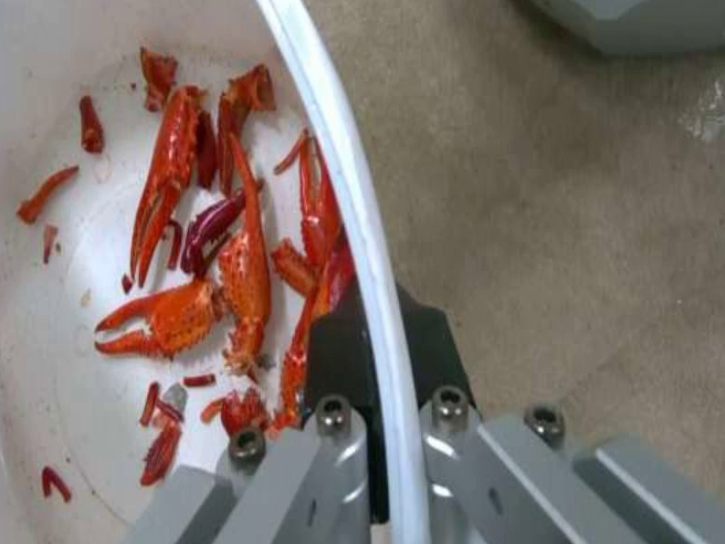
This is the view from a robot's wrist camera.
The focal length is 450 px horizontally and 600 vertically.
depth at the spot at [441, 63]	79cm
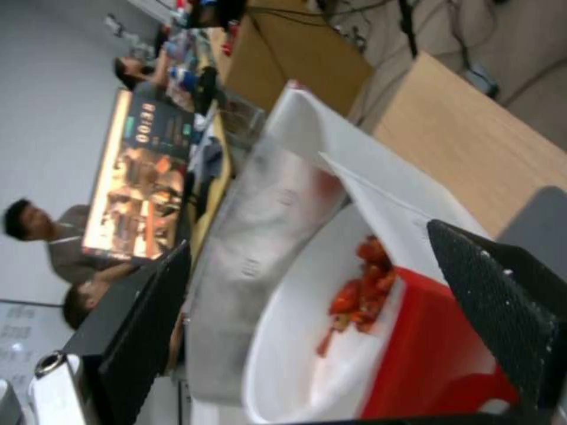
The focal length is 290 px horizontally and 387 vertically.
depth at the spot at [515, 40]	113cm
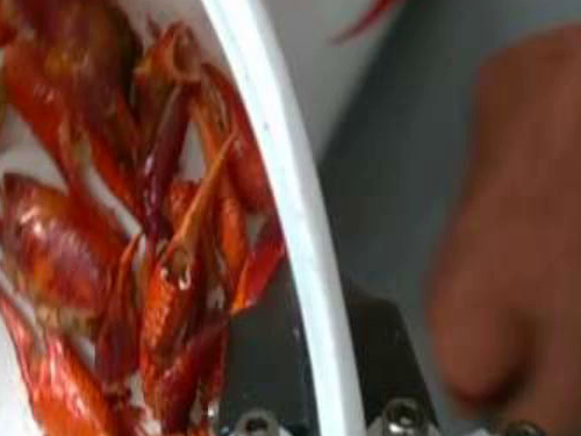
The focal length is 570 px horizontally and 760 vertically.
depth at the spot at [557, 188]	31cm
